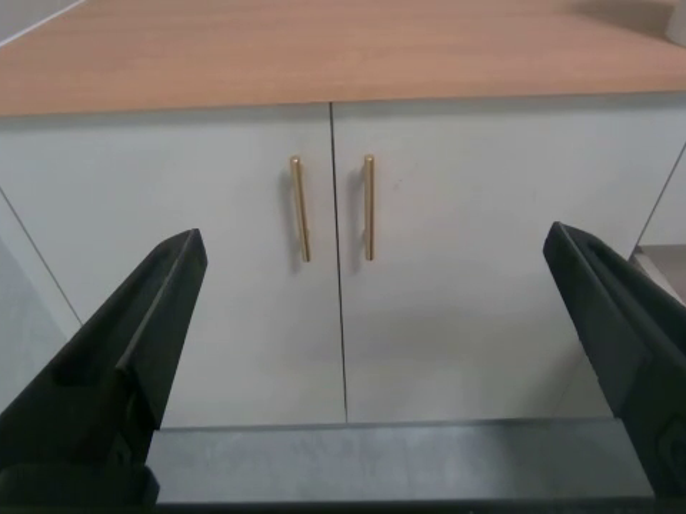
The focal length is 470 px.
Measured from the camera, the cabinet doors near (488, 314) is 70.6 centimetres away.
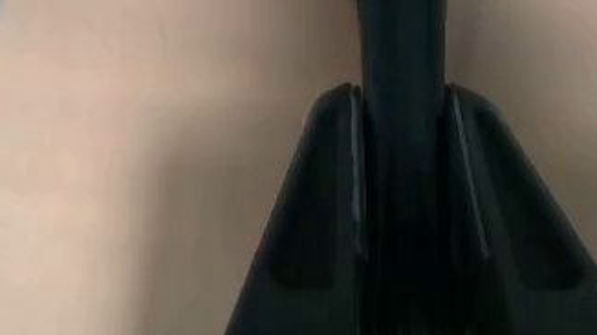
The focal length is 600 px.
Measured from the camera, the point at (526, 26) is 14.7 centimetres away.
